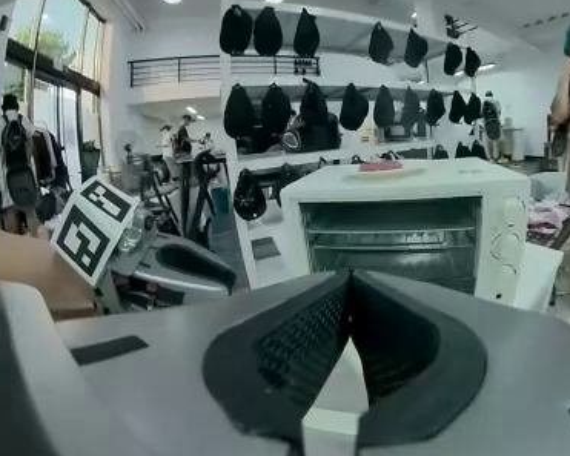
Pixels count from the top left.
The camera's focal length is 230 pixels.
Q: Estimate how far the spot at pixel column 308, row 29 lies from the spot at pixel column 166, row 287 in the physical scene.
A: 1294 mm
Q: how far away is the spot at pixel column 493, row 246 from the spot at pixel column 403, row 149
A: 1263 mm
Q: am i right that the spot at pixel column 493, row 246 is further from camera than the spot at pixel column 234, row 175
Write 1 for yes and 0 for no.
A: 0
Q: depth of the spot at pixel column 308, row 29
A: 939 mm
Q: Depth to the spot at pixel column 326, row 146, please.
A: 1347 mm
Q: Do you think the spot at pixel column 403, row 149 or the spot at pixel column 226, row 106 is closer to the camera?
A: the spot at pixel column 226, row 106
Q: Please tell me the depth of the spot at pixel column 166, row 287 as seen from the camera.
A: 256 mm
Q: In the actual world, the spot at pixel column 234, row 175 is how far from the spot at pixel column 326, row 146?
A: 574 mm
